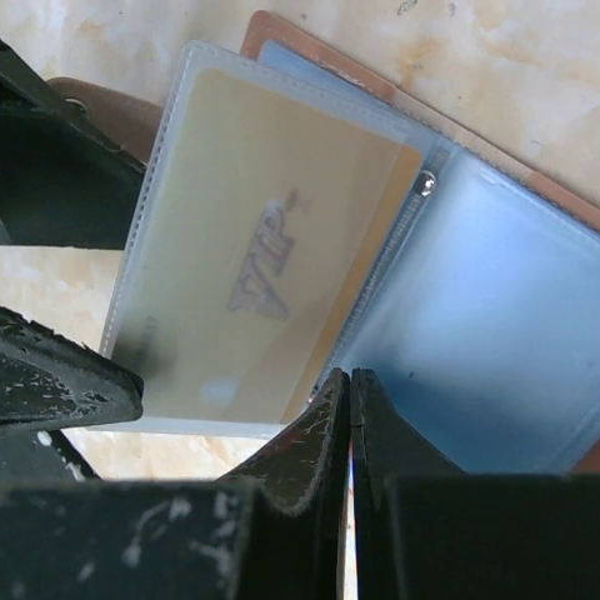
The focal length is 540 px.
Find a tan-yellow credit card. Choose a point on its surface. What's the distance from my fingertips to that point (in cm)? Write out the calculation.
Where the fingertips would meet: at (354, 378), depth ≈ 14.9 cm
Tan-yellow credit card: at (281, 169), depth ≈ 11.6 cm
Ahead = object depth - fingertip depth = 11.6 - 14.9 = -3.3 cm
Right of the fingertips ≈ -1.5 cm
Down from the fingertips ≈ -4.9 cm
Distance = √(ahead² + right² + down²) = √((-3.3)² + (-1.5)² + (-4.9)²) = 6.1 cm
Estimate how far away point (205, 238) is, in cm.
11.7
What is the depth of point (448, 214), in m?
0.13
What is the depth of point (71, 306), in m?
0.24
